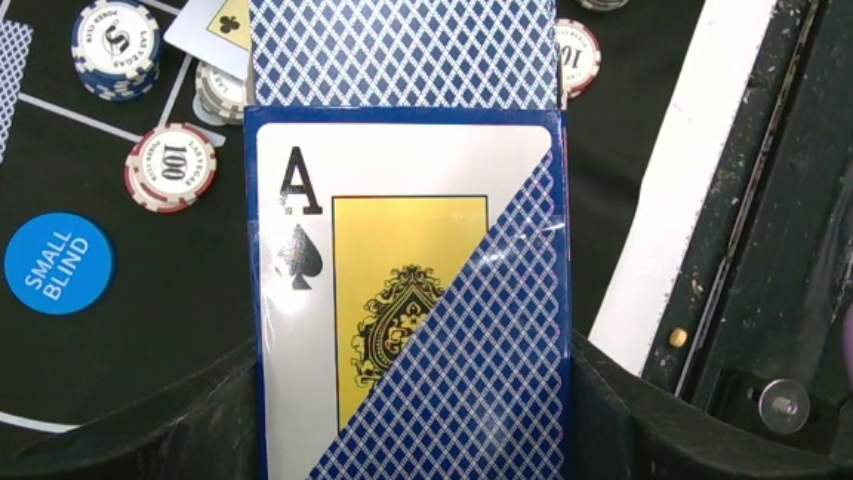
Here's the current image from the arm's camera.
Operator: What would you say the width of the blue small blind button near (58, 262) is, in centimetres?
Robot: 5.2 centimetres.
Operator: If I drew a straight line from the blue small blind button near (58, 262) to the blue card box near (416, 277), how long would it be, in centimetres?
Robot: 25.4 centimetres.
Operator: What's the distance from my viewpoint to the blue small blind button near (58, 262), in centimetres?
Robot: 28.4 centimetres.
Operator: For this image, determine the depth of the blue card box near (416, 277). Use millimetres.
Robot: 113 millimetres.
